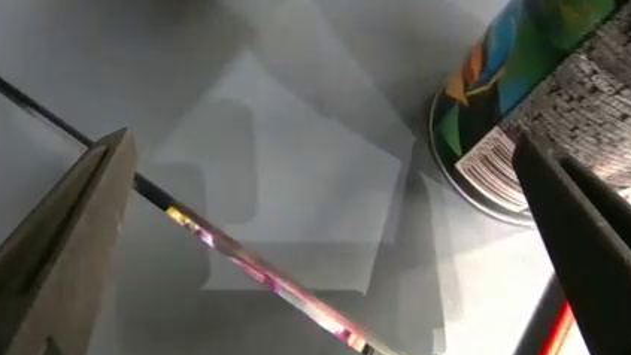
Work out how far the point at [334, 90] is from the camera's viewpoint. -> 18.7 centimetres
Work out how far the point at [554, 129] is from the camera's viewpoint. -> 12.7 centimetres
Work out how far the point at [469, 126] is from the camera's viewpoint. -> 15.6 centimetres
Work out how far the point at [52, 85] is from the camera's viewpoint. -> 17.9 centimetres
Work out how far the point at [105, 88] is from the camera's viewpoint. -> 18.0 centimetres
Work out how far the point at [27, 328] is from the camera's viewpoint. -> 7.1 centimetres
